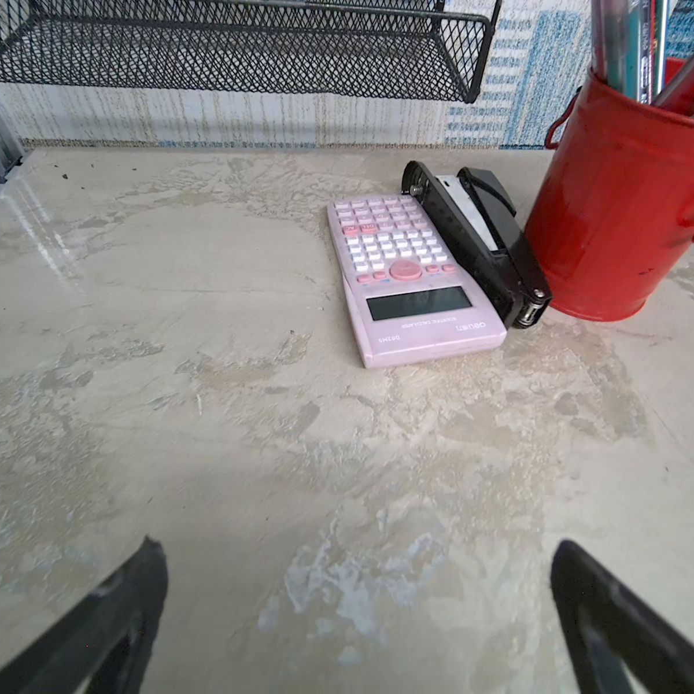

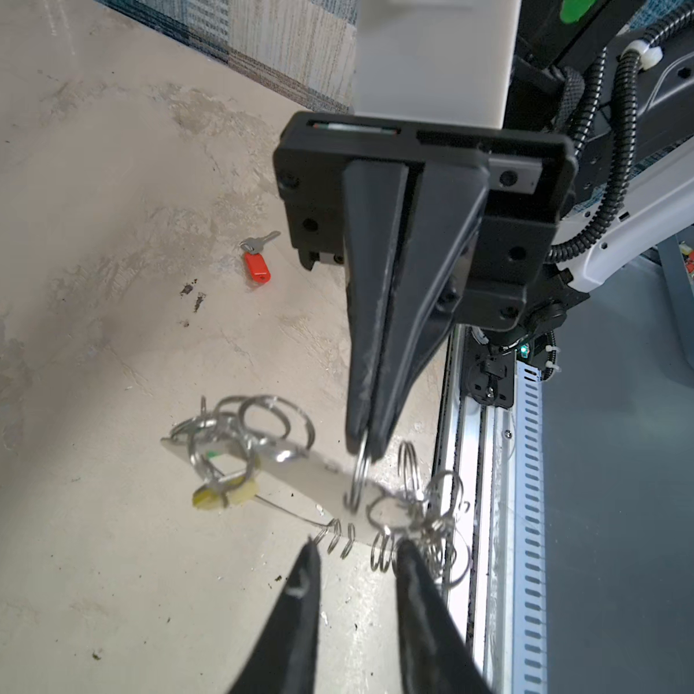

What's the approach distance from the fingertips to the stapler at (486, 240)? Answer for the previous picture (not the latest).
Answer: The stapler at (486, 240) is 19.2 cm ahead.
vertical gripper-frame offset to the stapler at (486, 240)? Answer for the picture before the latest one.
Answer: Just 2.5 cm up.
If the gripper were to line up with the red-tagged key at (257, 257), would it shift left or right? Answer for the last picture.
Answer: My answer: left.
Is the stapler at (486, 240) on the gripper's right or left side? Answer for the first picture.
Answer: The stapler at (486, 240)? right.
